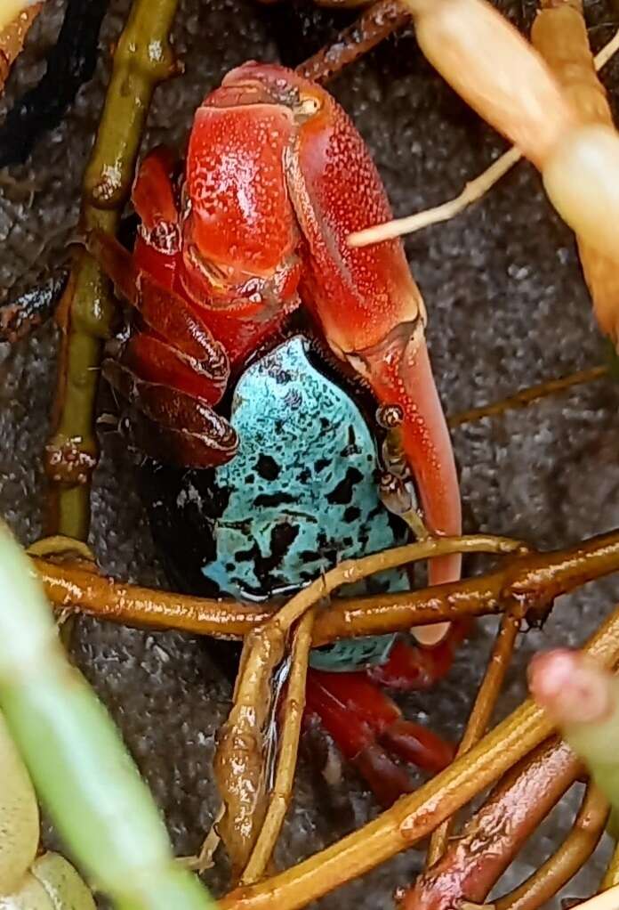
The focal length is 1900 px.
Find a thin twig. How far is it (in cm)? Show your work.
Position in the image: (480, 714)
Edge pixels: (429, 865), (512, 613)
Size in the image = √((512 - 429)² + (865 - 613)²) = 265 px
True size ≈ 1.5 cm
Depth = focal length · true size / size in the image = 1900 · 1.5 / 265 = 10.8 cm
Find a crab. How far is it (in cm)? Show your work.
Position in the image: (275, 384)
Edge pixels: (225, 78), (383, 799)
Size in the image = √((383 - 225)² + (799 - 78)²) = 738 px
True size ≈ 4.4 cm
Depth = focal length · true size / size in the image = 1900 · 4.4 / 738 = 11.3 cm
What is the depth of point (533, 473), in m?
0.144
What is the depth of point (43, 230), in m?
0.123
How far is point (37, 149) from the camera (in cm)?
12.0
